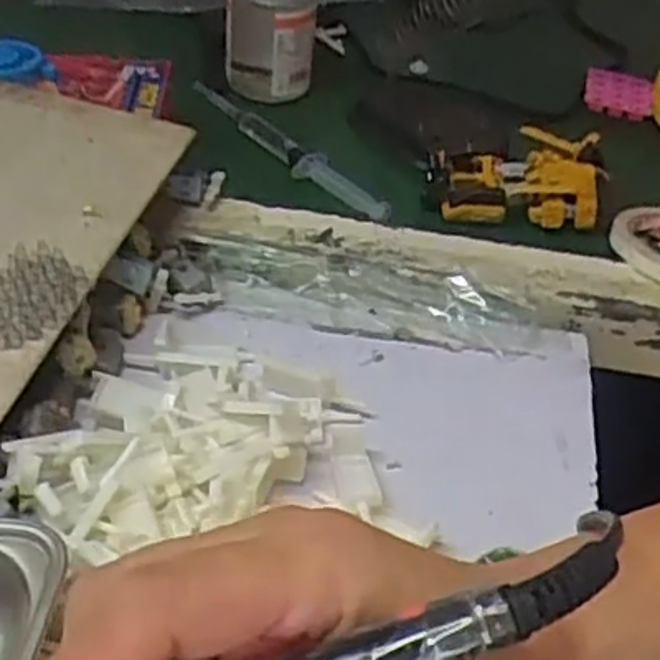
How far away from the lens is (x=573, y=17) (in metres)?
0.841

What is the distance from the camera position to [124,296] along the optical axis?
1.596ft

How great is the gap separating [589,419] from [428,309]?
10.5cm

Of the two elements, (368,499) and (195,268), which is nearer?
(368,499)

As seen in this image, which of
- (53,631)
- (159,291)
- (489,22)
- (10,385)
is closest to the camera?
(53,631)

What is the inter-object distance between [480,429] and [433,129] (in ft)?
0.897

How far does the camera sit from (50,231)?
17.34 inches

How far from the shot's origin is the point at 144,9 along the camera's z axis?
744 millimetres

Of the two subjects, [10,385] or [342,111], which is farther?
[342,111]

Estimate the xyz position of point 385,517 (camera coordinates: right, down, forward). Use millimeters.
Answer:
(24, 82, 408)

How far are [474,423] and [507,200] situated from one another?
6.97 inches

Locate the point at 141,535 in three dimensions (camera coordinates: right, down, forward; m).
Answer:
(-0.074, 0.080, 0.367)

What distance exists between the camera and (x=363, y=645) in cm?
19.6

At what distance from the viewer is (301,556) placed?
19.9 cm

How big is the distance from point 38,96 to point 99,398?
19.7 cm

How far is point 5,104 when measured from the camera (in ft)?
1.693

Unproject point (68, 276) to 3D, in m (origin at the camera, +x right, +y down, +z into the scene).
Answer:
(-0.118, -0.024, 0.428)

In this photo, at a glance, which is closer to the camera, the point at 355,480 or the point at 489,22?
the point at 355,480

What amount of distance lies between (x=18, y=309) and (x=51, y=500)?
0.091m

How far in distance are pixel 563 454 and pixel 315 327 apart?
0.484ft

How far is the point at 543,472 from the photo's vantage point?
0.436 meters

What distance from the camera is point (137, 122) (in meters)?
0.528

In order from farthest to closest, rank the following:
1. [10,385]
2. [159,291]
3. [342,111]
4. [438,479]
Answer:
[342,111]
[159,291]
[438,479]
[10,385]
